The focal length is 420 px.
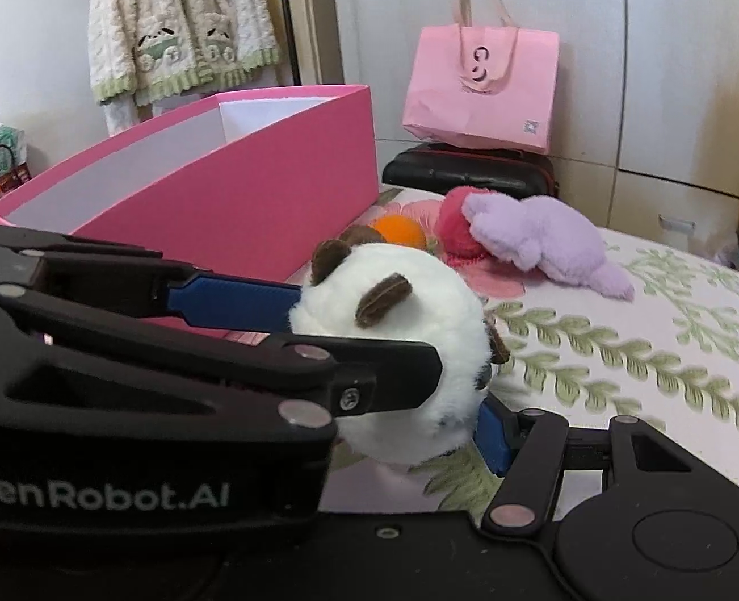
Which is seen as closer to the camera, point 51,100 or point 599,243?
point 599,243

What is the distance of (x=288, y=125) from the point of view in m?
0.259

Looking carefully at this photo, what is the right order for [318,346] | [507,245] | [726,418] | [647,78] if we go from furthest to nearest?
1. [647,78]
2. [507,245]
3. [726,418]
4. [318,346]

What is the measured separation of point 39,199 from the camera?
0.275 meters

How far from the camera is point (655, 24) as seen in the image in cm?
58.5

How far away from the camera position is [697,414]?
16.7 centimetres

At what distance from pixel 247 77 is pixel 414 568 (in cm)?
133.0

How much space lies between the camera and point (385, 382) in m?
0.102

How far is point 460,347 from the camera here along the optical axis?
11.6 centimetres

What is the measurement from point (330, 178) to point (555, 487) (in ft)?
0.945

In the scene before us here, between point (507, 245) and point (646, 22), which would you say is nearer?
point (507, 245)

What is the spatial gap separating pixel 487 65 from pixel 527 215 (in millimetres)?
669

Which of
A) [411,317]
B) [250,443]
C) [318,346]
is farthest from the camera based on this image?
[411,317]

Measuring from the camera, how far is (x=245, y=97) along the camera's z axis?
1.322 ft

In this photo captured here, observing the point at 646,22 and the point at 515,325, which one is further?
the point at 646,22

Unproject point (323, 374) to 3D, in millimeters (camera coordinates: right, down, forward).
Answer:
(-8, 13, 76)

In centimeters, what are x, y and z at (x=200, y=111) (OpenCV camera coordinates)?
(-18.9, -20.7, 40.8)

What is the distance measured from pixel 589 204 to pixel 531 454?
3.298ft

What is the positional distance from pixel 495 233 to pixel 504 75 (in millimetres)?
665

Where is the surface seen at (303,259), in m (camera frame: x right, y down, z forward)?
(-0.050, -0.030, 0.314)

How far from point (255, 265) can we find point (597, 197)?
0.907 meters

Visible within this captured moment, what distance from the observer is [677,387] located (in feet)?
0.606

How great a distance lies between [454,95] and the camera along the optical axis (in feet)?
2.619
